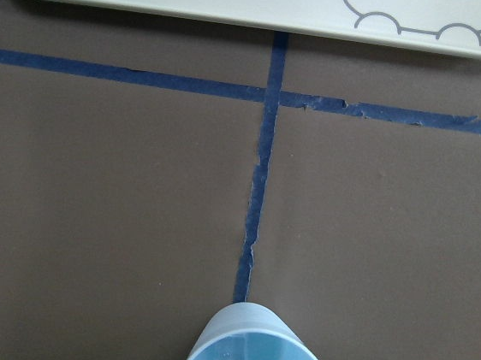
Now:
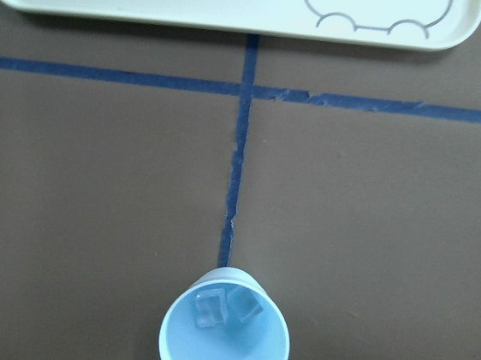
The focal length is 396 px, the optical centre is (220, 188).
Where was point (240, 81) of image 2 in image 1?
[265, 85]
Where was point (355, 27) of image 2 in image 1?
[399, 29]
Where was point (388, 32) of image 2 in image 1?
[436, 37]
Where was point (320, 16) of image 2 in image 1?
[359, 15]
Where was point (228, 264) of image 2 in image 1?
[247, 298]
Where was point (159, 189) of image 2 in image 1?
[167, 208]
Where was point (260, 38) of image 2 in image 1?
[289, 36]
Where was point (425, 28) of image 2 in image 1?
[479, 34]
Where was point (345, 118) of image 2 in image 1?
[386, 132]
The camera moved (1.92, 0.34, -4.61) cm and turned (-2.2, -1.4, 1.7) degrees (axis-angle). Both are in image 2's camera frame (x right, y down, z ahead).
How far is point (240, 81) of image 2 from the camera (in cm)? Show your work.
Match in image 1: (265, 85)
Lens distortion: small
Without the rotation = (265, 85) rotated by (2.2, 1.4, -1.7) degrees = (272, 67)
Shift in x = 272 - 240 = 32 px
Pixels from centre = 272 - 220 = 52 px
Depth = (focal length · move right - pixels from centre · move ahead) / shift = (396 · 1.92 - 52 · (-4.61)) / 32 = (760.32 - (-239.72)) / 32 = 1000.04 / 32 = 31.3 cm
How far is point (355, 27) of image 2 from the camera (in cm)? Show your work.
Match in image 1: (399, 29)
Lens distortion: small
Without the rotation = (399, 29) rotated by (2.2, 1.4, -1.7) degrees = (409, 4)
Shift in x = 409 - 355 = 54 px
Pixels from centre = 409 - 220 = 189 px
Depth = (focal length · move right - pixels from centre · move ahead) / shift = (396 · 1.92 - 189 · (-4.61)) / 54 = (760.32 - (-871.29)) / 54 = 1631.61 / 54 = 30.2 cm
